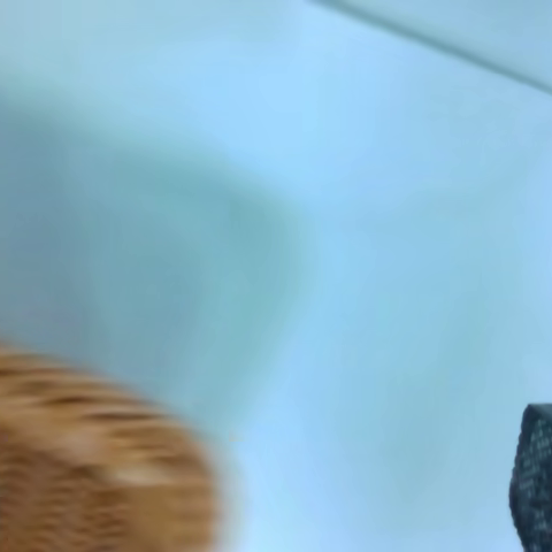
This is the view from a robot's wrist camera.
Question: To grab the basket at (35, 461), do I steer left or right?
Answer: Left.

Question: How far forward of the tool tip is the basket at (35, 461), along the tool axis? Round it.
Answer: 14 cm.

